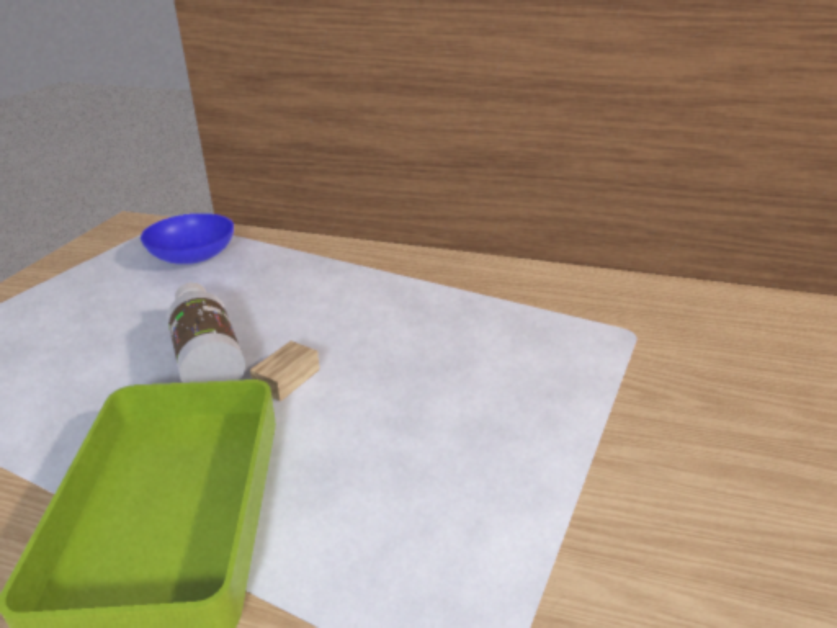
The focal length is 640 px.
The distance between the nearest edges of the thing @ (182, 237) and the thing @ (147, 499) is 24.3 centimetres.
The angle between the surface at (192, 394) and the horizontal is 90 degrees.
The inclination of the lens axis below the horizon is 32 degrees.
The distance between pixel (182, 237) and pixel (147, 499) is 42.1 centimetres.
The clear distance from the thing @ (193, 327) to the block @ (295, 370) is 0.7 centimetres.
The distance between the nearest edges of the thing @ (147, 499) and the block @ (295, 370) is 1.7 centimetres.
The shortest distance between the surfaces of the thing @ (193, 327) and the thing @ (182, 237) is 9.5 centimetres.
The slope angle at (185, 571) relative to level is 0 degrees.
